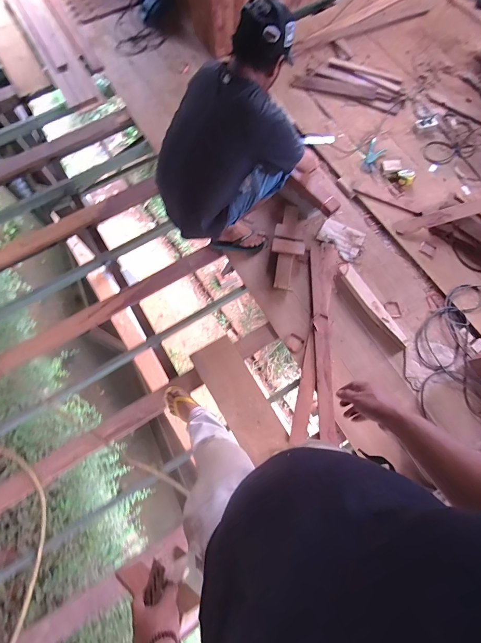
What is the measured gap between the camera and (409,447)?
512 millimetres

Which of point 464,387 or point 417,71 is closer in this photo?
point 464,387

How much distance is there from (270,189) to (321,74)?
1069mm

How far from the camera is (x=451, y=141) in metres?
1.624

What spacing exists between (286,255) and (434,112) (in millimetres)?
1128

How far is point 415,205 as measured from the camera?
1534mm

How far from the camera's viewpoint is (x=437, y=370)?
4.335ft

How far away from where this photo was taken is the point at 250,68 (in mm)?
1003

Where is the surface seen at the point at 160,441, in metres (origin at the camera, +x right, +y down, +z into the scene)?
(-0.409, 0.619, 1.595)

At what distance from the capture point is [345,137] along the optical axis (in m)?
1.686

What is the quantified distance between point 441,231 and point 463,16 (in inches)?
54.34

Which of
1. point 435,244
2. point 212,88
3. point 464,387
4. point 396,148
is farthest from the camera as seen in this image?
point 396,148

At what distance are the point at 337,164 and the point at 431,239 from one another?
617 mm

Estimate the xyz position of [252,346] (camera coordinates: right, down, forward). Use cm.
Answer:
(5.1, 11.0, 134.7)

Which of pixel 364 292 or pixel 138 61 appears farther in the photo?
pixel 138 61

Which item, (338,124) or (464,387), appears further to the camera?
(338,124)

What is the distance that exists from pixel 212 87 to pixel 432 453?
1150 millimetres

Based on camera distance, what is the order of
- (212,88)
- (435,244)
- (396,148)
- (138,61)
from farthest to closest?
(138,61) → (396,148) → (435,244) → (212,88)

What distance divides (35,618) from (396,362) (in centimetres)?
266.0

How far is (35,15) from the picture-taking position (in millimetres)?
1928

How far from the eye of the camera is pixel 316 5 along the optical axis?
6.333 ft

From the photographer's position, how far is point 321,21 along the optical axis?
1.974 m

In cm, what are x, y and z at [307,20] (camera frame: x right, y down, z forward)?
(42.2, -189.6, 198.6)
